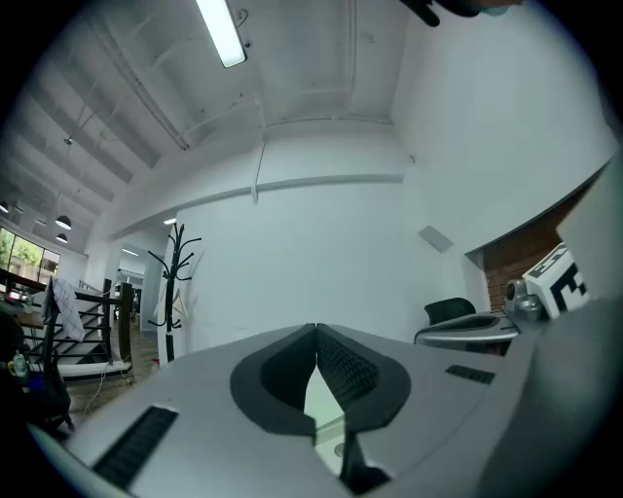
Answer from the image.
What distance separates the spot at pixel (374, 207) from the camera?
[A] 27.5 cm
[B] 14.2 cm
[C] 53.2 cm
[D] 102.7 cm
D
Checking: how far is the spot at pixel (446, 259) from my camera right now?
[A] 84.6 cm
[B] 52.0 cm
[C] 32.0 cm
A
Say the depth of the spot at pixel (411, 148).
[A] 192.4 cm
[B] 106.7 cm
B
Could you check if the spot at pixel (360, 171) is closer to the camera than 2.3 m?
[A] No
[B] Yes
B
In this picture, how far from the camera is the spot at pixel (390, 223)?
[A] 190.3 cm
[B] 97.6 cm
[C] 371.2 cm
B
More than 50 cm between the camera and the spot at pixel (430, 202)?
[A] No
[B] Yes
B
